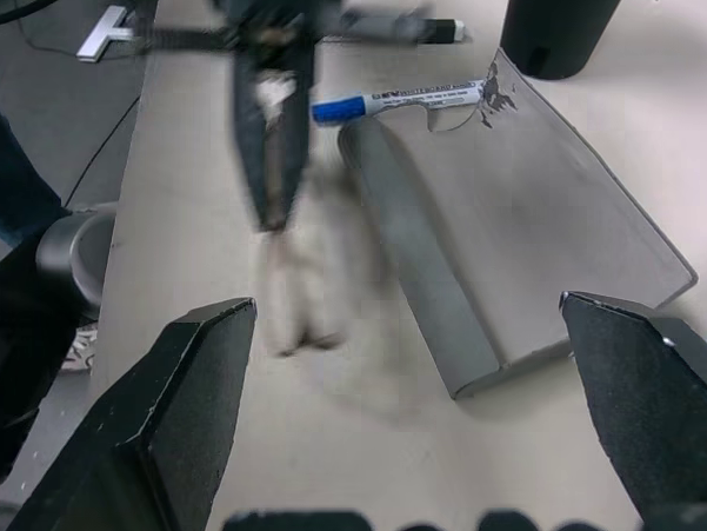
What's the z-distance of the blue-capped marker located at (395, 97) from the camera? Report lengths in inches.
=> Around 11.3 inches.
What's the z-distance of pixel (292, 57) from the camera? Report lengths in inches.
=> Around 7.1 inches.
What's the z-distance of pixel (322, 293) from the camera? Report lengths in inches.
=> Around 8.8 inches.
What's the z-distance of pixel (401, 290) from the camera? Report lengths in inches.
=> Around 8.8 inches.
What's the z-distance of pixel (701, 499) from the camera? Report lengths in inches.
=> Around 2.5 inches.
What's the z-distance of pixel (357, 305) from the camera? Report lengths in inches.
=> Around 8.6 inches.
